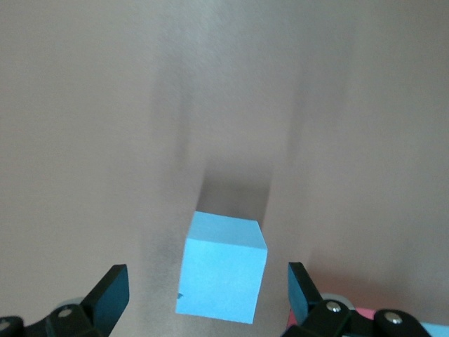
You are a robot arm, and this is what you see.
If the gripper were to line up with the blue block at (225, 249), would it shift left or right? right
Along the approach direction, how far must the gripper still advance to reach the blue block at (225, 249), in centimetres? 3.2 centimetres
